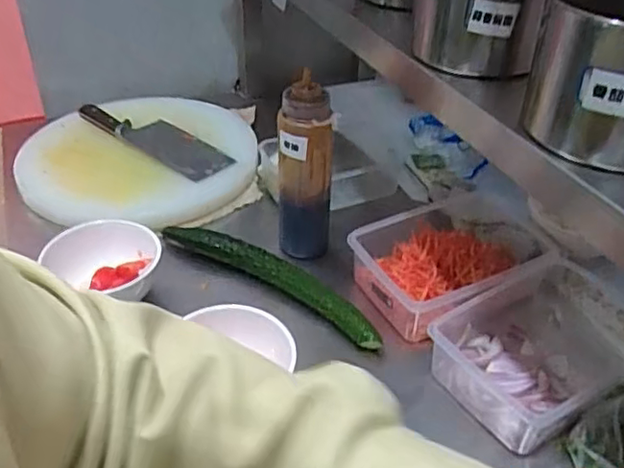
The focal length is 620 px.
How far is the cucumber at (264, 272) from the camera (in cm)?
78.5
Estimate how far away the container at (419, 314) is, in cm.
77.3
